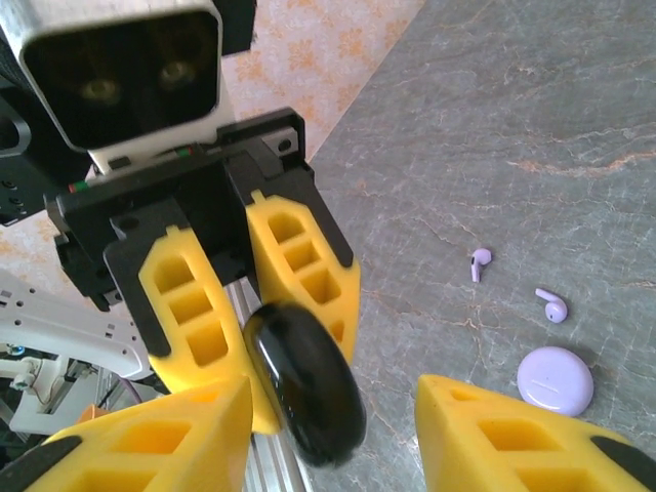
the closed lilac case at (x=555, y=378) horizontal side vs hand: right
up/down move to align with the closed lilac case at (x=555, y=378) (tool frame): down 13.6 centimeters
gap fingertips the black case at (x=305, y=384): 0.7 centimeters
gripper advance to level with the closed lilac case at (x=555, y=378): 14.1 centimeters
